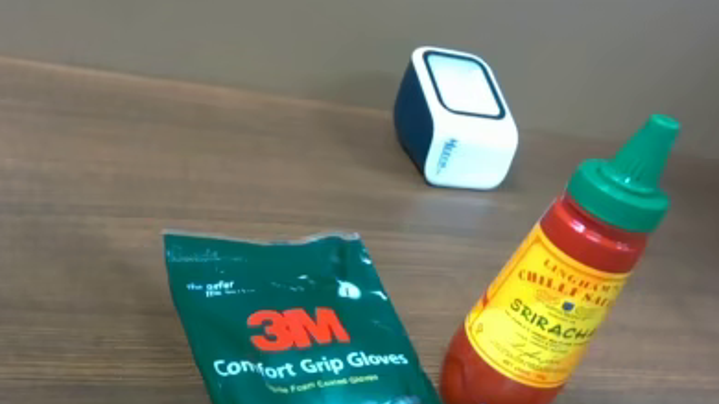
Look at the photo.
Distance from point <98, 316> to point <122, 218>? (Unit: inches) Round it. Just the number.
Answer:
4
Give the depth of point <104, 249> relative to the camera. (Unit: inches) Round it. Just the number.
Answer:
14
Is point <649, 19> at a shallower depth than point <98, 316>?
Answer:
No.
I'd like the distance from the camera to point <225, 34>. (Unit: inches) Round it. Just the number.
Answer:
23
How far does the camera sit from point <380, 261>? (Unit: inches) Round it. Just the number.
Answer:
17
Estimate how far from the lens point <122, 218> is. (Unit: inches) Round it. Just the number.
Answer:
15
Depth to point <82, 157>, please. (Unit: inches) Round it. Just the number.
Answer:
17
